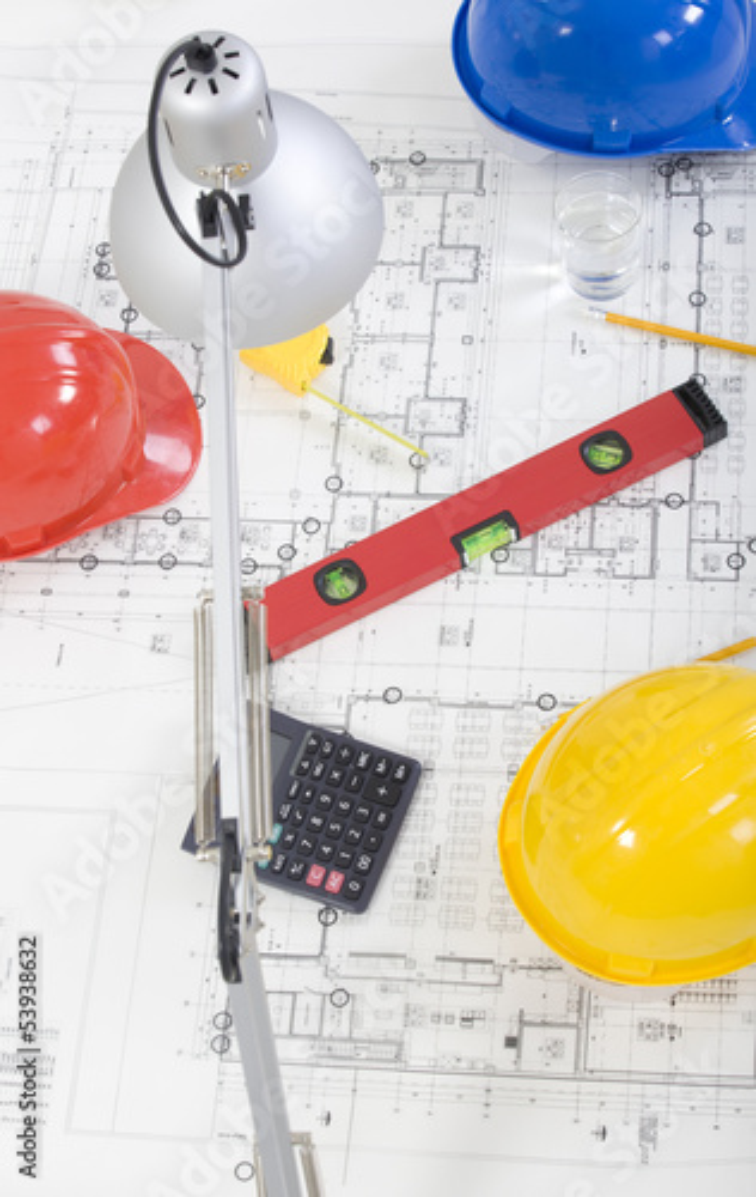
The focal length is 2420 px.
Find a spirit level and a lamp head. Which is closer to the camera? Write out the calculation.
Spirit level: at (491, 515), depth ≈ 169.3 cm
Lamp head: at (264, 178), depth ≈ 141.8 cm
Depths: 141.8 < 169.3
Closer to the camera: lamp head
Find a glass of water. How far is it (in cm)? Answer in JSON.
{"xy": [599, 233], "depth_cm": 177.3}
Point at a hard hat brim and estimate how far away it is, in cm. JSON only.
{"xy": [159, 436], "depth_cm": 173.9}
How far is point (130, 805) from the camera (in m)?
1.66
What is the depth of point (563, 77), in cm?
164.2
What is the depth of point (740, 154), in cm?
177.9
